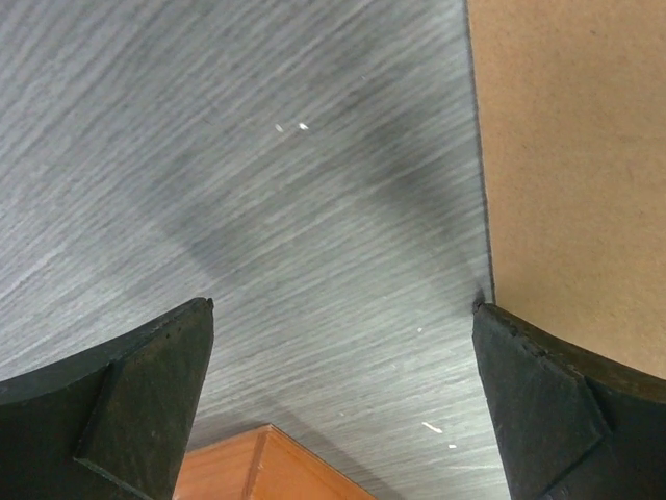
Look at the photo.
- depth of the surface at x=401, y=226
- Around 134 millimeters.
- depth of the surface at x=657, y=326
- Around 133 millimeters.
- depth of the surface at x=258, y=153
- Around 126 millimeters.
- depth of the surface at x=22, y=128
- Around 132 millimeters.
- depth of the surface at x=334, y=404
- Around 196 millimeters.
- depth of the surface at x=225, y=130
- Around 123 millimeters.
